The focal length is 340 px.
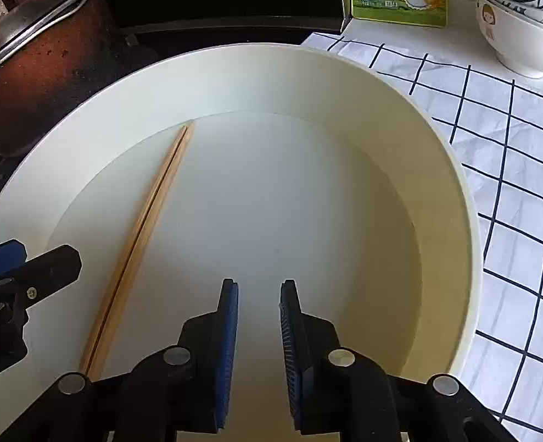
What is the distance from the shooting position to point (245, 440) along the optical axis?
0.441 feet

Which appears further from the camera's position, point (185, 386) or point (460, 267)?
point (460, 267)

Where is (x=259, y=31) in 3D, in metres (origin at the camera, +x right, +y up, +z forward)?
(-0.014, 0.251, 0.398)

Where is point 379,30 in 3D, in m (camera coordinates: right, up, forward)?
(0.134, 0.232, 0.351)

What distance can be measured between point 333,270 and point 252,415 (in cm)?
8.5

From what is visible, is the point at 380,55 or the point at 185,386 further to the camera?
the point at 380,55

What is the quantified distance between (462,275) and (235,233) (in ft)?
0.423

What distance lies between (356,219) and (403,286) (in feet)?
0.158

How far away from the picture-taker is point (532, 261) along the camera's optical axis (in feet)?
0.567

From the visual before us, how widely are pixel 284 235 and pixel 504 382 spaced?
6.24 inches

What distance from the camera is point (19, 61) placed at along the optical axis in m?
0.180

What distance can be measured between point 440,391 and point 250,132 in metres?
0.214

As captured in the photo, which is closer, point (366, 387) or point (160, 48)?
point (366, 387)

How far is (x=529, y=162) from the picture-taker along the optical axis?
0.692 ft

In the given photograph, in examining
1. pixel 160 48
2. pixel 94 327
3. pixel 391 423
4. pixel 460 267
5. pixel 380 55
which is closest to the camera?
pixel 391 423

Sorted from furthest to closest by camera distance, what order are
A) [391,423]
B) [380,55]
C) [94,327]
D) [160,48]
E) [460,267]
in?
[160,48]
[380,55]
[94,327]
[460,267]
[391,423]

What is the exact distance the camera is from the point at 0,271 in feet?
0.488

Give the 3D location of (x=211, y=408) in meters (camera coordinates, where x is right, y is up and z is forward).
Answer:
(-0.013, -0.042, 0.066)

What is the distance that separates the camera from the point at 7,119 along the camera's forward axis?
20.7cm

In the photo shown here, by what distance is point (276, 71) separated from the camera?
8.58 inches

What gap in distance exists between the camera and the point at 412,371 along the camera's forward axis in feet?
0.416

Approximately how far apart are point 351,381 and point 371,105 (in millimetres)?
159

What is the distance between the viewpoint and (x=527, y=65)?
0.249 meters
